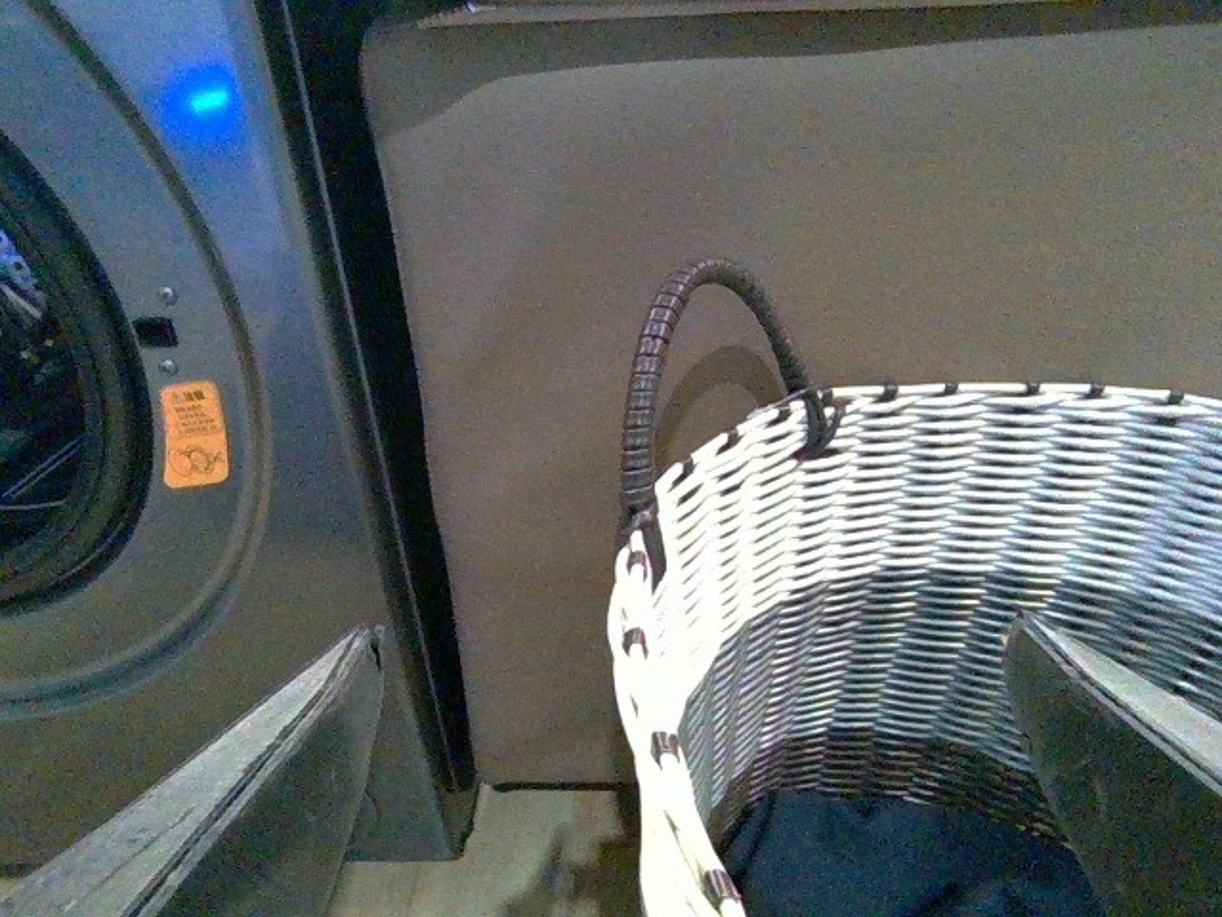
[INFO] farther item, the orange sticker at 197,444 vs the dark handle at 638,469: orange sticker
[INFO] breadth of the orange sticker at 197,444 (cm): 3
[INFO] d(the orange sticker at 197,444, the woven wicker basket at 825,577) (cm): 36
